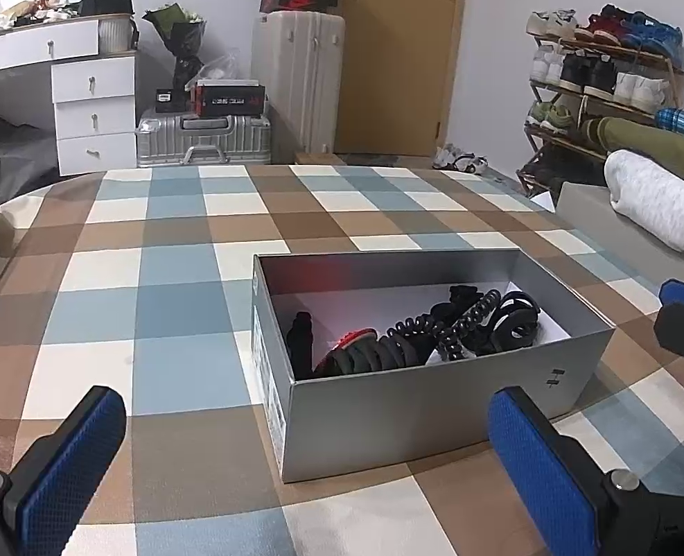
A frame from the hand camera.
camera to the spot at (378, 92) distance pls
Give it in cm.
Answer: It's roughly 221.3 cm from the lens.
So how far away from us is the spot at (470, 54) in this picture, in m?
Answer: Estimated at 2.156 m.
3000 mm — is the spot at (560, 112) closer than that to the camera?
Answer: yes
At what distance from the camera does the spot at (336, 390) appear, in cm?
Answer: Estimated at 15.0 cm.
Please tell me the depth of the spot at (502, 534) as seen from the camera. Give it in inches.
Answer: 6.3 in.
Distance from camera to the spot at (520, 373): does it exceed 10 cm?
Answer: yes
